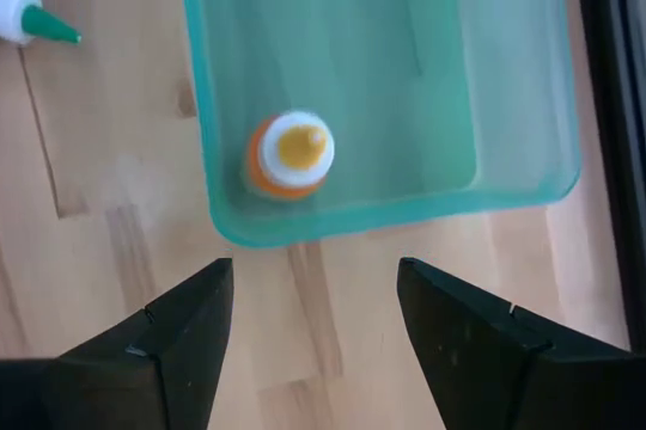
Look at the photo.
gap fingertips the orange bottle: 48 mm.
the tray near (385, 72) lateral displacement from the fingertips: Right by 50 mm.
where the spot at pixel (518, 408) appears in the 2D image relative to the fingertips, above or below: Below.
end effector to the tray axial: 165 mm.
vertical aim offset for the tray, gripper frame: Up by 54 mm.
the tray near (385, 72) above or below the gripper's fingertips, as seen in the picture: Above.
